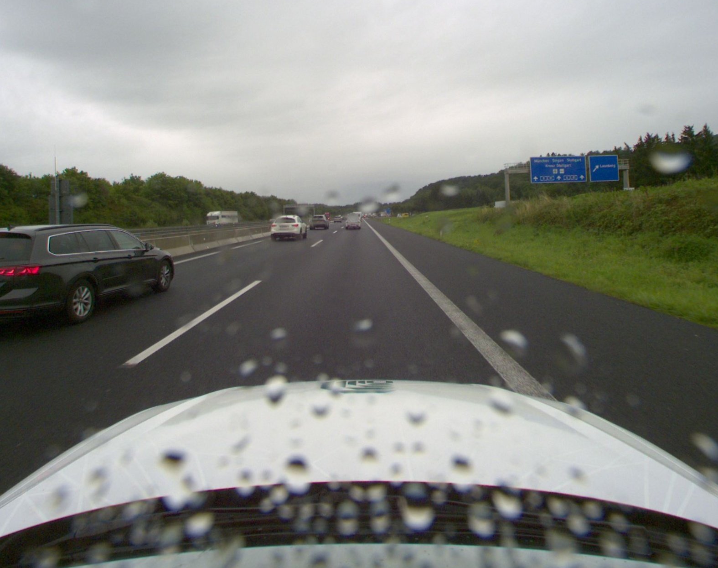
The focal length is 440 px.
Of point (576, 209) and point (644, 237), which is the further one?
point (576, 209)

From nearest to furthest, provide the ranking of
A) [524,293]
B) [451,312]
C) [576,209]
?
[451,312], [524,293], [576,209]

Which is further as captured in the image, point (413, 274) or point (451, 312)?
point (413, 274)

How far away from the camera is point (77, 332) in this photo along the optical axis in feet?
20.0

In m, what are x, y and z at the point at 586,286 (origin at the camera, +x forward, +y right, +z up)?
(9.64, 4.85, -0.02)

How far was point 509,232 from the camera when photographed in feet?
81.4

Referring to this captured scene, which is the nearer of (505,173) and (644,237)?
(644,237)

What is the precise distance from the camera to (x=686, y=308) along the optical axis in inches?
280

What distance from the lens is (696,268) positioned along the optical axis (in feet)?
32.6

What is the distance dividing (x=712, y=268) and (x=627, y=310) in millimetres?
4951

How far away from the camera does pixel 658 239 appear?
1352 cm

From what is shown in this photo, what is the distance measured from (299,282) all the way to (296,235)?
17.0m

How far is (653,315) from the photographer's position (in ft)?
22.0

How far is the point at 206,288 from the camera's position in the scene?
968 centimetres

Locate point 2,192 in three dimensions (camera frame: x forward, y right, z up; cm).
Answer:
(6216, -5197, 1315)

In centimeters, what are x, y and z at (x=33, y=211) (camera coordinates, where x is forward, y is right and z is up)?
(7037, -5309, 1165)

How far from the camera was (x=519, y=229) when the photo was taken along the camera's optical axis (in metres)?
24.6

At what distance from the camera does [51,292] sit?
19.7 ft

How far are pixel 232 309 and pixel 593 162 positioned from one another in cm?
7356

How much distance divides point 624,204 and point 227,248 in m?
17.4

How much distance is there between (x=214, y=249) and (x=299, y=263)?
338 inches

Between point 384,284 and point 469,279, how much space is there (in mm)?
2122

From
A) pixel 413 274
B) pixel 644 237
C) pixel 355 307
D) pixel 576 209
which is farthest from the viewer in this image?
pixel 576 209
